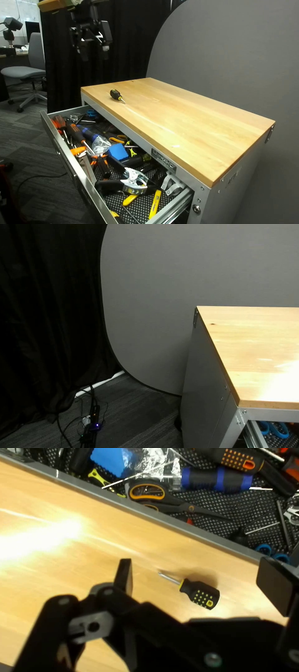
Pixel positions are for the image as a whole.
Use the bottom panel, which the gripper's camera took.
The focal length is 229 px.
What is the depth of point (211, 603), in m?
0.33
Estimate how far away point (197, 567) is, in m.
0.35
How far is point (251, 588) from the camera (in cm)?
35.4
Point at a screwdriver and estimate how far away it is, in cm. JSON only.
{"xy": [201, 593], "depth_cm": 33.3}
